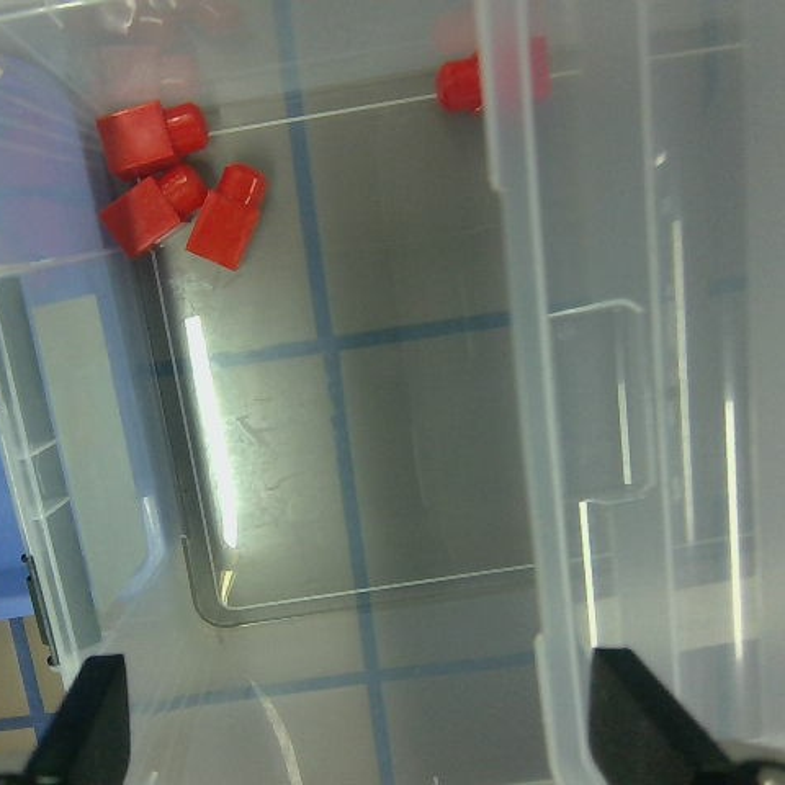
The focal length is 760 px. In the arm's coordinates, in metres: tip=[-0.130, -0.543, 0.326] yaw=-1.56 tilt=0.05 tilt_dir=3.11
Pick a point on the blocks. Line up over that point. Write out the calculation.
Blocks: pixel (169, 193)
Where the gripper would land: (319, 401)
Offset right in the image ≈ -0.082 m
Offset up in the image ≈ 0.126 m
Image right, in the arm's axes = (cos(yaw), sin(yaw)) = (cos(-1.56), sin(-1.56)) = (0.011, -1.000)
Image up, in the arm's axes = (-sin(yaw), cos(yaw)) = (1.000, 0.011)
Move = offset right · image right + offset up · image up = -0.082 · (0.011, -1.000) + 0.126 · (1.000, 0.011) = (0.125, 0.083) m
New position = tip + move = (-0.130, -0.543) + (0.125, 0.083) = (-0.005, -0.460) m
Length of the move = √(0.125² + 0.083²) = 0.150 m
Lined up before the move (within 0.02 m)? 0.150 ≥ 0.02, so no
